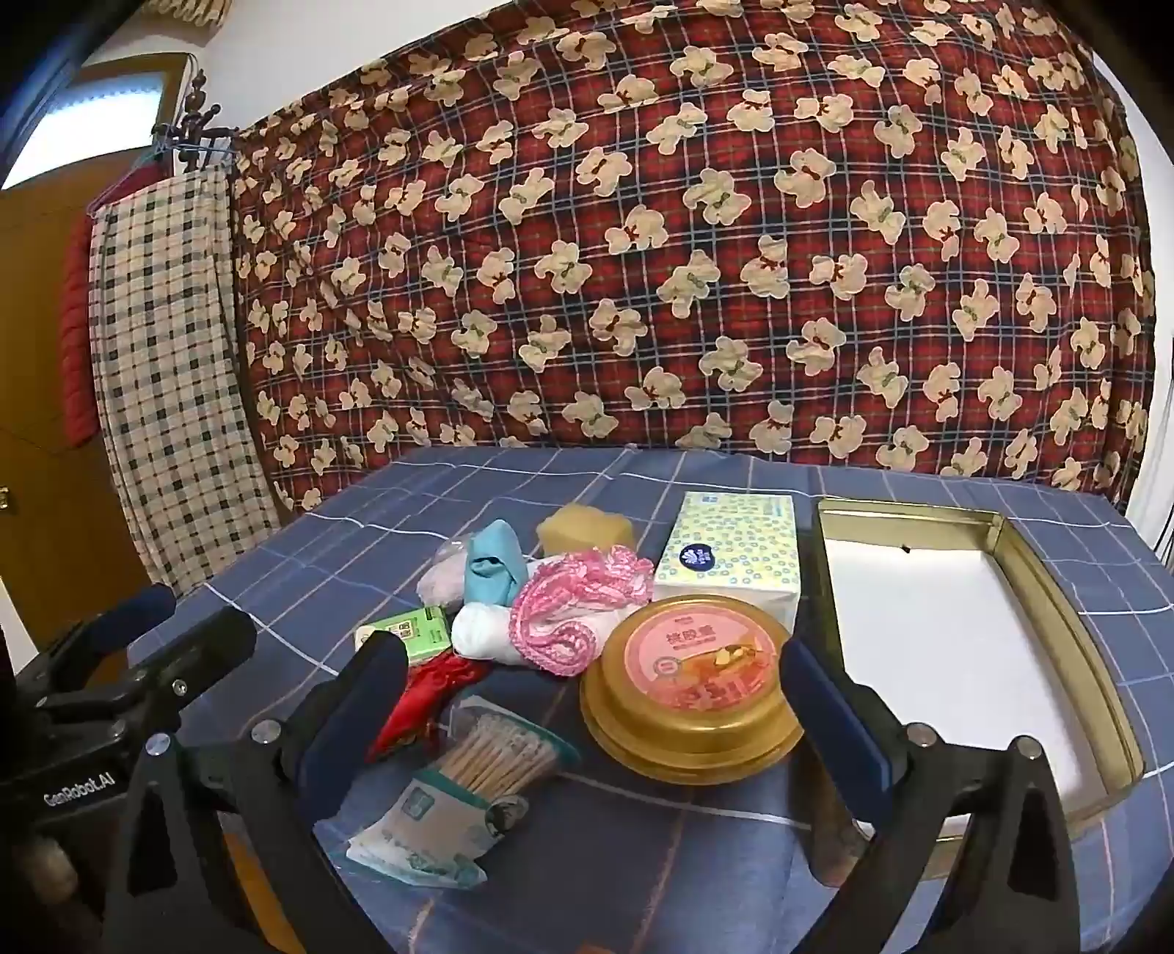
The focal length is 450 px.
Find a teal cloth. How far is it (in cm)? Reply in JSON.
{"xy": [495, 571], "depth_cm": 26.0}
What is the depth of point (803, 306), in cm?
44.5
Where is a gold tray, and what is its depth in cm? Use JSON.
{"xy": [862, 521], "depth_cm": 32.8}
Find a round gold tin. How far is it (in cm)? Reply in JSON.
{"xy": [682, 700], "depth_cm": 18.1}
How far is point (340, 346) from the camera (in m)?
0.723
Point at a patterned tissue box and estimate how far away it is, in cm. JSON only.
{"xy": [731, 544], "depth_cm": 28.6}
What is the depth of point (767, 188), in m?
0.384
